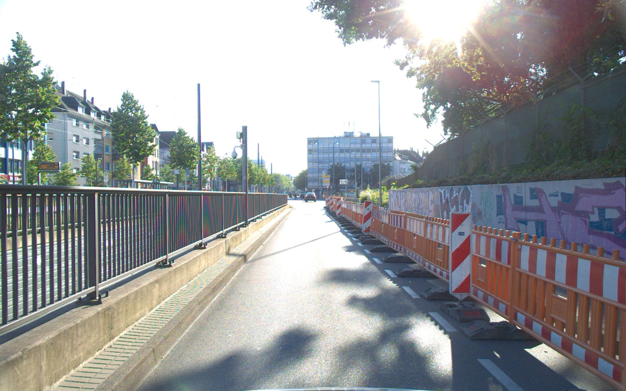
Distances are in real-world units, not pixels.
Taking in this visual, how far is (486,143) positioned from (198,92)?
93.5 ft

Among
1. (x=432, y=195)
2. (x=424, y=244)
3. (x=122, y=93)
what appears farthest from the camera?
(x=122, y=93)

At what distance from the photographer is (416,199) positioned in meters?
23.8

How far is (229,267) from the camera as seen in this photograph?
9629 millimetres

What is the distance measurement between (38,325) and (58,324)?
0.15 m

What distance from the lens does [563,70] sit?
1752cm

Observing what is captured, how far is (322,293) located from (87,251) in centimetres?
419

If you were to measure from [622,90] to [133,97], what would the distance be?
21.9 meters

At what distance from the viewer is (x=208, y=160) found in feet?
149

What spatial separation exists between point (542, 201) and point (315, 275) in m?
5.19

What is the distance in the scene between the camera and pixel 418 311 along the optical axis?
6.84m

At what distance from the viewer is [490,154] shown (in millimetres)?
19114

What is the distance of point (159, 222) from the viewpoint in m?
6.88

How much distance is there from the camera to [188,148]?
1407 inches

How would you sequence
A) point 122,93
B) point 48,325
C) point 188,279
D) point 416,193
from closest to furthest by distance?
1. point 48,325
2. point 188,279
3. point 416,193
4. point 122,93

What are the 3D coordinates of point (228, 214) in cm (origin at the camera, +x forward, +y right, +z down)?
(1302, -221, 52)

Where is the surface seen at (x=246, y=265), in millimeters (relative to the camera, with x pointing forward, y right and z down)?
(10945, -1483, 1451)

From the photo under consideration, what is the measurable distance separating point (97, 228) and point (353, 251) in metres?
9.79

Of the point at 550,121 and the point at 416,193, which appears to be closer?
the point at 550,121

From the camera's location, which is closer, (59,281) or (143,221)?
(59,281)

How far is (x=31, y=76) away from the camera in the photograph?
16126mm

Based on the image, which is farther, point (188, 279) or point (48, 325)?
point (188, 279)

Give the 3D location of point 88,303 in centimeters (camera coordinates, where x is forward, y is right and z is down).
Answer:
(461, -201, 93)
